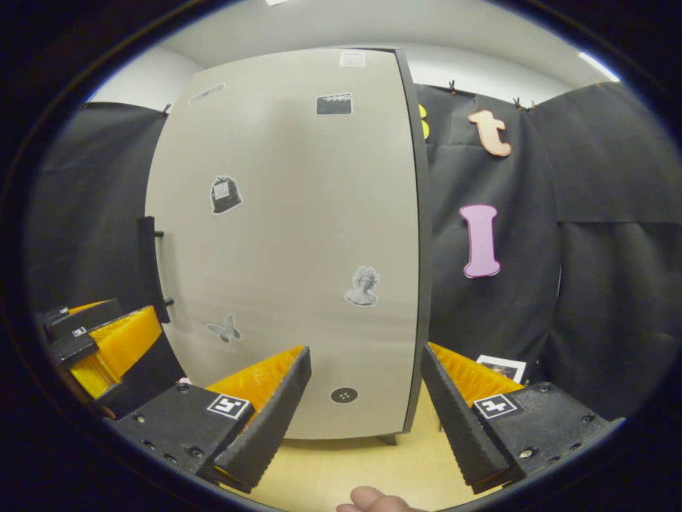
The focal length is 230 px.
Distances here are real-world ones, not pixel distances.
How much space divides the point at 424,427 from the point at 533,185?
0.99 meters

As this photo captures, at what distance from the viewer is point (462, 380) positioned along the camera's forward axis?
0.284 ft

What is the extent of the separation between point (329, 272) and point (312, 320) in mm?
68

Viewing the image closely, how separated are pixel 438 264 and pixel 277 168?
55.5 cm

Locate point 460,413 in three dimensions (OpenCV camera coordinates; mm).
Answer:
(47, 73, 61)

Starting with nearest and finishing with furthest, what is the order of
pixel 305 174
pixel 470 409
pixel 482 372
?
pixel 470 409, pixel 482 372, pixel 305 174

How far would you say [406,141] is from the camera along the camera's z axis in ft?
0.76

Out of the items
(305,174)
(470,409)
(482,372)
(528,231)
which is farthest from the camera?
(528,231)

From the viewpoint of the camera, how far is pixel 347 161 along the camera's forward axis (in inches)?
9.19

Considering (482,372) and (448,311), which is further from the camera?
(448,311)

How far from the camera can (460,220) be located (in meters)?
0.64

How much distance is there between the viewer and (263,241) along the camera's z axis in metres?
0.24

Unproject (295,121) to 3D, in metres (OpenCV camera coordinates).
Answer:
(-0.059, -0.183, 0.225)

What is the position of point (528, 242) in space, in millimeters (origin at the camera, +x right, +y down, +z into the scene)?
(653, -62, 597)

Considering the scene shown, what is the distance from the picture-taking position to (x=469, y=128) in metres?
0.69

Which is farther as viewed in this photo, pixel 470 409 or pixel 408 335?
pixel 408 335

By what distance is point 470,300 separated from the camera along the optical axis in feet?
2.00

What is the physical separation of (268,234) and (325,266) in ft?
0.24

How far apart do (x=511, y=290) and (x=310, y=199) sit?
2.394ft

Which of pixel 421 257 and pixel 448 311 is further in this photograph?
pixel 448 311

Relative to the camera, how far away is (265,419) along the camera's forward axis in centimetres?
6.5

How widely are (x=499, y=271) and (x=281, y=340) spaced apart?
68.6 centimetres

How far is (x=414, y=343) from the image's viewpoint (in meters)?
0.26
